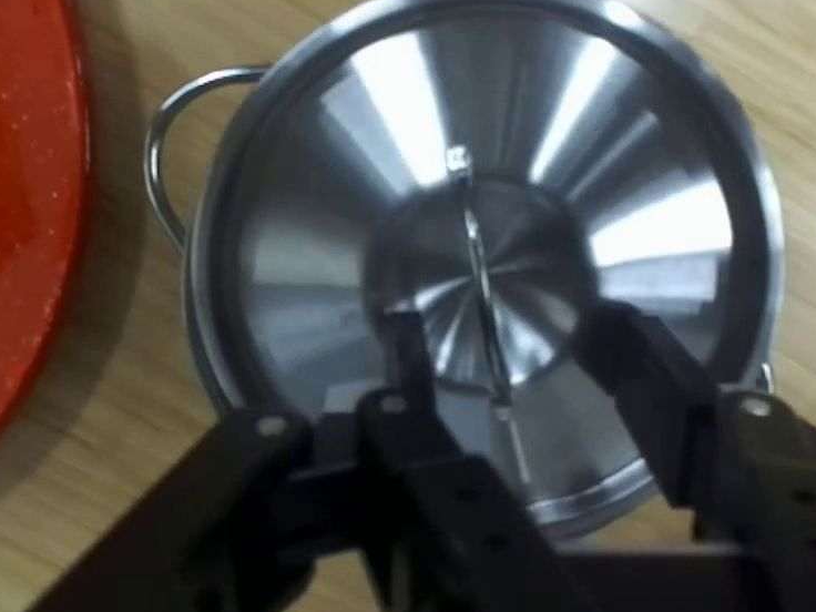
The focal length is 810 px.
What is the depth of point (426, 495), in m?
0.096
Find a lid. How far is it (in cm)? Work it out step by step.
Location: (489, 162)
Endpoints: (230, 128), (769, 338)
Span in pixels = sqrt((769 - 230)^2 + (338 - 128)^2) = 578 px
Actual span ≈ 12.2 cm
Distance from the camera = focal length * actual span / span in pixels = 810 * 12.2 / 578 = 17.1 cm
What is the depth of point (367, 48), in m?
0.166
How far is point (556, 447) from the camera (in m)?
0.180
